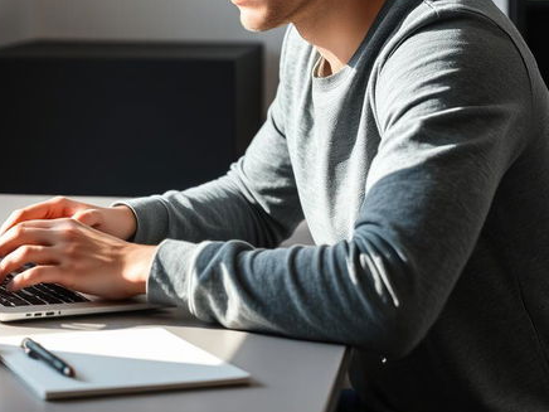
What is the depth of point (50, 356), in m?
1.044
